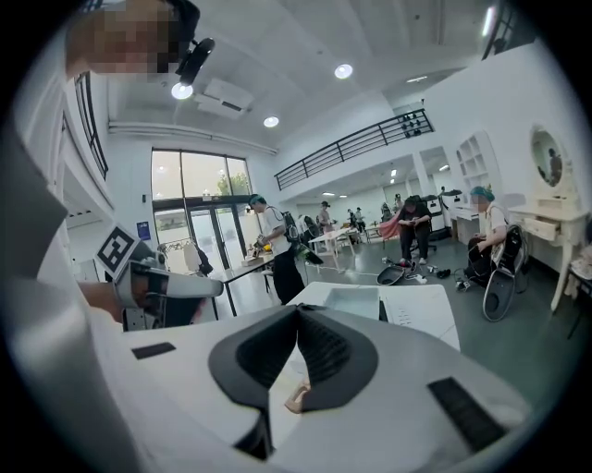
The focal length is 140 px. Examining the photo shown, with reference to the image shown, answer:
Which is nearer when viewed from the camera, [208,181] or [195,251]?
[195,251]

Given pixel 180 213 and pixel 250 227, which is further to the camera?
pixel 250 227

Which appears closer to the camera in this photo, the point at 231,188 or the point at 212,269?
the point at 212,269

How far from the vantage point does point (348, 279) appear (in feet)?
7.84

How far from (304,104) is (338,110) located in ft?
3.88

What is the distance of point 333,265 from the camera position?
10.515 feet

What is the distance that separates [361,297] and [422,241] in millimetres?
2494

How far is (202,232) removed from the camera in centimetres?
381.5

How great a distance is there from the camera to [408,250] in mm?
2173

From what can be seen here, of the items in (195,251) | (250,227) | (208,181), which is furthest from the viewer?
(250,227)

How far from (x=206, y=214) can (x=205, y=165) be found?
176.7 centimetres

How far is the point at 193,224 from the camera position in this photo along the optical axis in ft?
11.94

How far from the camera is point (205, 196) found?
399.0 centimetres

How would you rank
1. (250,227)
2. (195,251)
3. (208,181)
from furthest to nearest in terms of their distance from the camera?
(250,227), (208,181), (195,251)

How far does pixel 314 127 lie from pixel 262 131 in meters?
2.02

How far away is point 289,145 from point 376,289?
248.76 inches

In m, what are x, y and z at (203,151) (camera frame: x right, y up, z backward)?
(-3.304, 2.880, -4.014)

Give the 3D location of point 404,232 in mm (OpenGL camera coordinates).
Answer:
(1998, 8, -2218)

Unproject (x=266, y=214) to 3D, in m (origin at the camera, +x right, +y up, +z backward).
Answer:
(-0.382, 0.229, -1.738)

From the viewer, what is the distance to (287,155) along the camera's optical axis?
555.1 cm

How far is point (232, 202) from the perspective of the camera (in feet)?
15.54

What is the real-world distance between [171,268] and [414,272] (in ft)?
17.38

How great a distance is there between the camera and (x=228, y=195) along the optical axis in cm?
466.1
